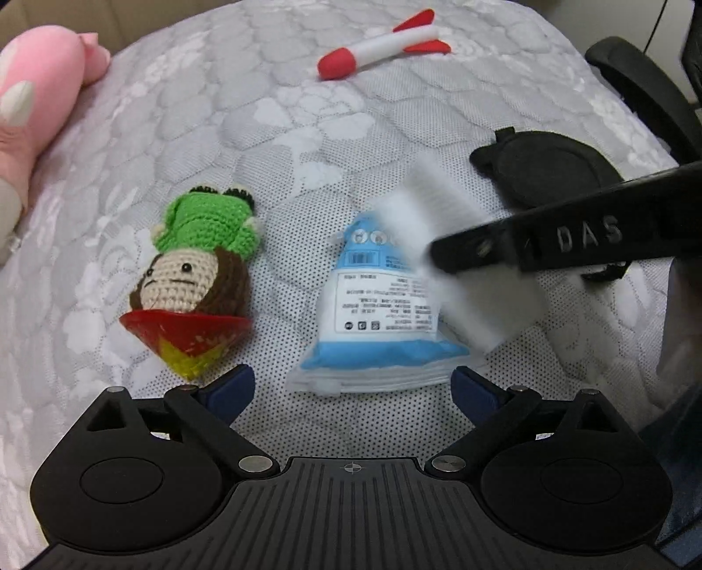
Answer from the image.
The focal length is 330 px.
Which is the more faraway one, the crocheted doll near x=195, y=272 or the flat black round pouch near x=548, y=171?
The flat black round pouch

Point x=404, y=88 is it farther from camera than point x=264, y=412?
Yes

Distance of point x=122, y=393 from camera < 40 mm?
No

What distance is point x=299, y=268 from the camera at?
Approximately 214 mm

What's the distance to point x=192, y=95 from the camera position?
Approximately 303 mm

